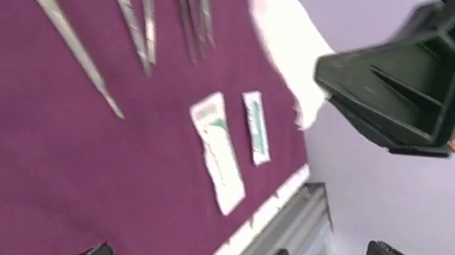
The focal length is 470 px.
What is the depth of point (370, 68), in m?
0.258
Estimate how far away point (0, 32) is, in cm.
30.6
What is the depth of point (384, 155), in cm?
76.3
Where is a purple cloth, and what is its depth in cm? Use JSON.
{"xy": [10, 170], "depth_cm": 30.7}
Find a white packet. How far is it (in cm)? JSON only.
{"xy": [208, 113], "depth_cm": 52.1}
